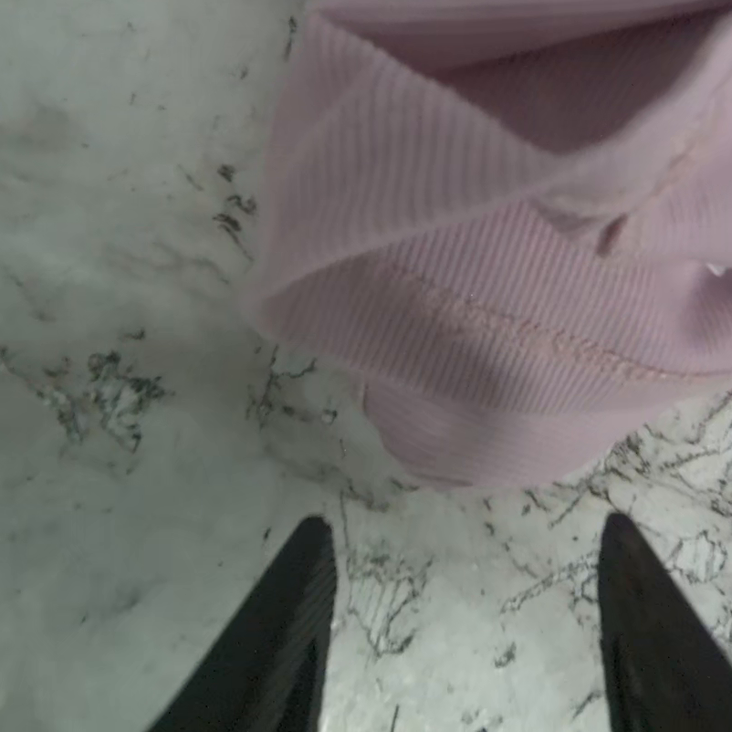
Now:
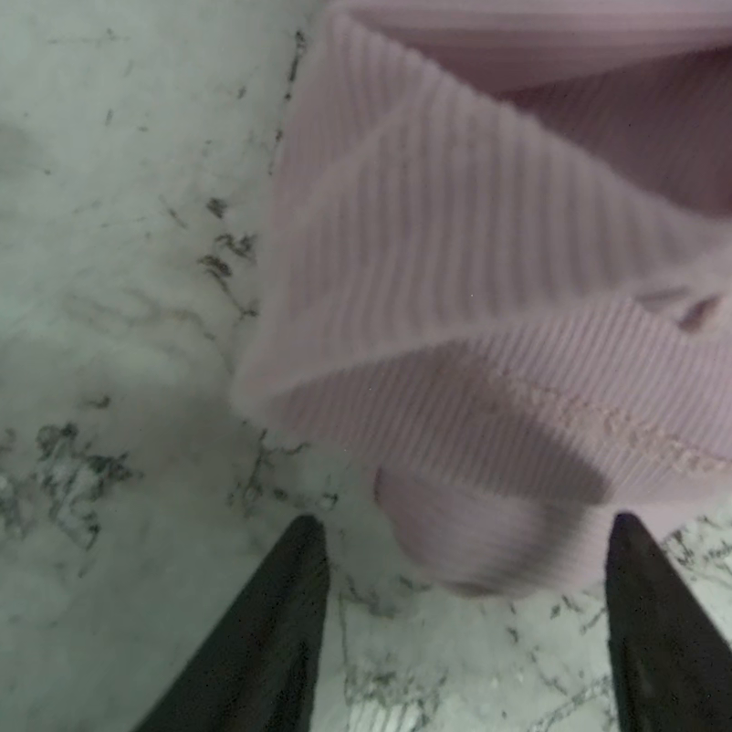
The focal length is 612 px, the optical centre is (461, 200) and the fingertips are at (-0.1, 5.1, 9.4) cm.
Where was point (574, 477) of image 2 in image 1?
[530, 389]
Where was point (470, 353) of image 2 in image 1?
[436, 287]
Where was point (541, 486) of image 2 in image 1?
[501, 395]
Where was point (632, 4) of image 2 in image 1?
out of view
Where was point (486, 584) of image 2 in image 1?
[461, 478]
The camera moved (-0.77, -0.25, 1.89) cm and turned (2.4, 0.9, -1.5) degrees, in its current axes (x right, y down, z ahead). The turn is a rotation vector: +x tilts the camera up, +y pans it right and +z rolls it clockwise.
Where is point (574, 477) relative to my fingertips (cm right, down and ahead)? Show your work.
Match in image 1: (530, 389)
Lens distortion: small
Corrected for the turn = (530, 389) rotated by (-2.4, -0.9, 1.5) degrees = (516, 419)
Parallax in x = 516 - 574 = -58 px
Pixels from centre = 516 - 461 = 55 px
Depth = (focal length × move right - pixels from centre × move ahead) / parallax = (612 × (-0.77) - 55 × 1.89) / (-58) = (-471.24 - 103.95) / (-58) = -575.19 / (-58) = 9.9 cm
Right of the camera ≈ 1.8 cm
Down from the camera ≈ 4.2 cm
From the fingertips = (right, down, depth) - fingertips = (1.8, 4.2, 9.9) - (-0.1, 5.1, 9.4) = (1.9, -0.9, 0.5) cm
Would closing now pinch that exact spot? maybe
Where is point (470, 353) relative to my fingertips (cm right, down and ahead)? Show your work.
Match in image 1: (436, 287)
Lens distortion: small
Corrected for the turn = (436, 287) rotated by (-2.4, -0.9, 1.5) degrees = (424, 313)
Parallax in x = 424 - 470 = -46 px
Pixels from centre = 424 - 461 = -37 px
Depth = (focal length × move right - pixels from centre × move ahead) / parallax = (612 × (-0.77) - (-37) × 1.89) / (-46) = (-471.24 - (-69.93)) / (-46) = -401.31 / (-46) = 8.7 cm
Right of the camera ≈ 0.1 cm
Down from the camera ≈ 2.0 cm
From the fingertips = (right, down, depth) - fingertips = (0.1, 2.0, 8.7) - (-0.1, 5.1, 9.4) = (0.2, -3.1, -0.7) cm
Would closing now pinch that exact spot? no
